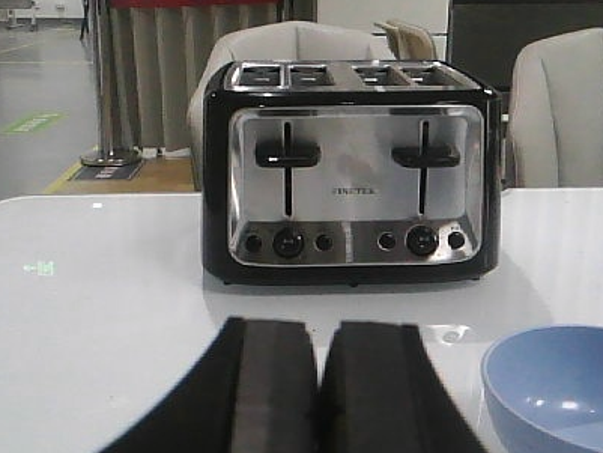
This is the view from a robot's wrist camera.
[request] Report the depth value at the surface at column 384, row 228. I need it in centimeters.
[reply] 64.1 centimeters
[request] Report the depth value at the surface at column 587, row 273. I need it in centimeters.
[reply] 69.7 centimeters
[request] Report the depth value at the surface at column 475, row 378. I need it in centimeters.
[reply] 52.1 centimeters
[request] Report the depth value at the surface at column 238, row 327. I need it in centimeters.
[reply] 11.1 centimeters
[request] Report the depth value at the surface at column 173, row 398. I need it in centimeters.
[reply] 9.1 centimeters
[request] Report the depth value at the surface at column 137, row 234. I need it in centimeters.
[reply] 80.7 centimeters
